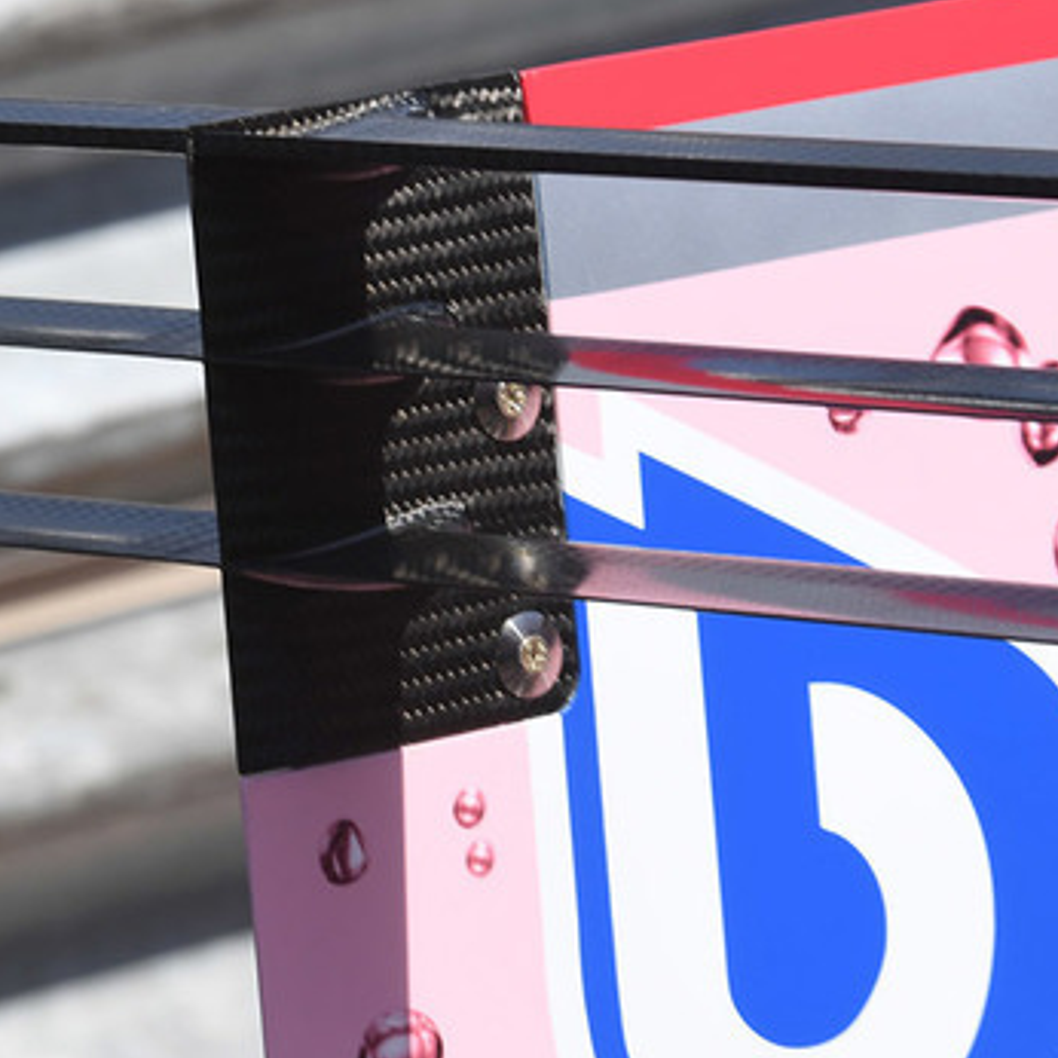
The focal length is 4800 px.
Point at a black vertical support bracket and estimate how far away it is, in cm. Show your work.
Position in the image: (368, 432)
Endpoints: (356, 108), (380, 750)
Apparent span = √((380 − 356)² + (750 − 108)²) = 642 px
Real span ≈ 12.9 cm
Distance from the camera = focal length × real span ÷ apparent span = 4800 × 12.9 ÷ 642 = 96.4 cm
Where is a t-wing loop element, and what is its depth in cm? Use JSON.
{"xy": [451, 307], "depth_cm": 96.0}
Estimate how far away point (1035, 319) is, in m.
1.010
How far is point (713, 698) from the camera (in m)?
0.996
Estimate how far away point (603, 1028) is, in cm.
100.7
